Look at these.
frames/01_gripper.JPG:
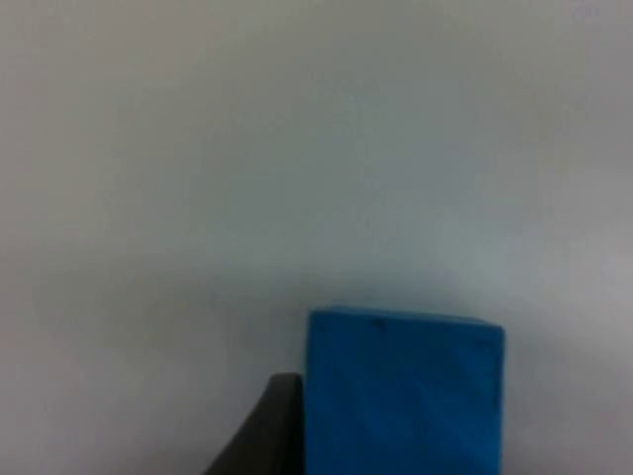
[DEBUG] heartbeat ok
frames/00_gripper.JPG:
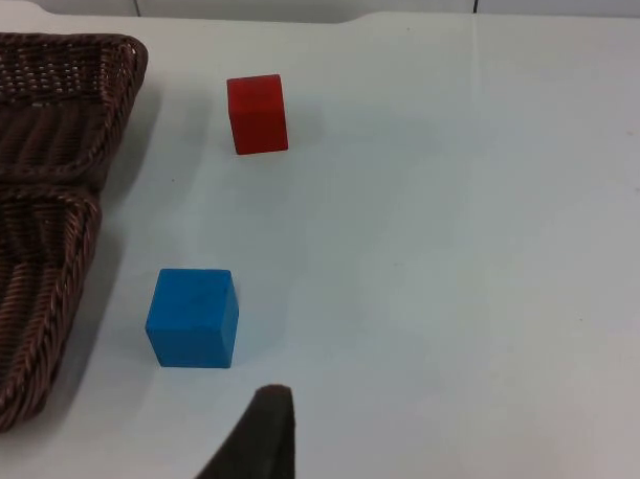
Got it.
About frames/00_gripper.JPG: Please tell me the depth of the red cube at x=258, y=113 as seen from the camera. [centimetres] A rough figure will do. 55 cm.
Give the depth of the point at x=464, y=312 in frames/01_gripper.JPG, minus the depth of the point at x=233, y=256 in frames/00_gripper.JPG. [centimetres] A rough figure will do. -31 cm.
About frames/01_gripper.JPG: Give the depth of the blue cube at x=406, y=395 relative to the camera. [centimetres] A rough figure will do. 13 cm.
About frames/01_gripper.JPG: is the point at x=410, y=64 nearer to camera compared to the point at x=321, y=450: No.
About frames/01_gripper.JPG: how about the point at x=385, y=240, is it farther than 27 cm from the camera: No.
